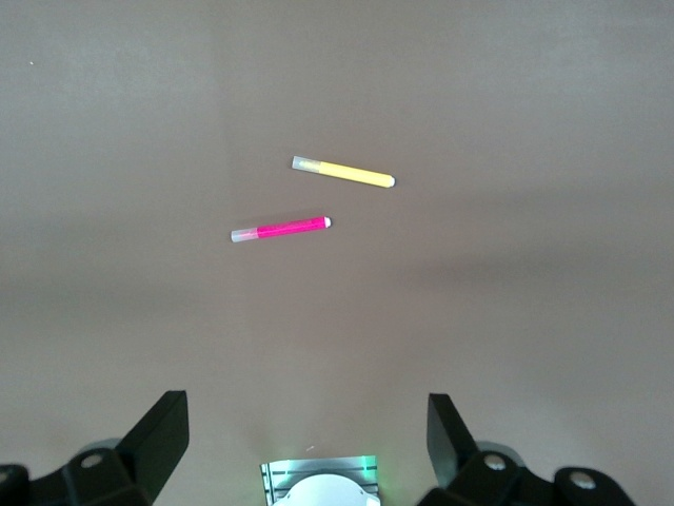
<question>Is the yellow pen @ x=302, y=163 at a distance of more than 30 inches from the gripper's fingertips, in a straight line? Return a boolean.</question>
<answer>False</answer>
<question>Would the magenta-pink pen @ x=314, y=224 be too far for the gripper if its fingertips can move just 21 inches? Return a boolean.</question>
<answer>False</answer>
